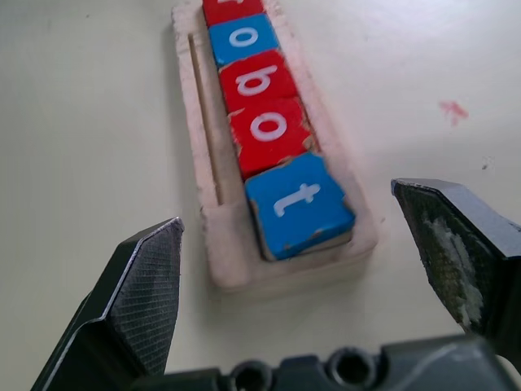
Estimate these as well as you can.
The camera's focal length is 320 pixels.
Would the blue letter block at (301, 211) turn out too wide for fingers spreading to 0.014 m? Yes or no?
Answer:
yes
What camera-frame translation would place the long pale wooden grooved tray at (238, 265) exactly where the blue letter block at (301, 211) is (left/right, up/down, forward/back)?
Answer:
right by 0.022 m; up by 0.017 m; forward by 0.005 m
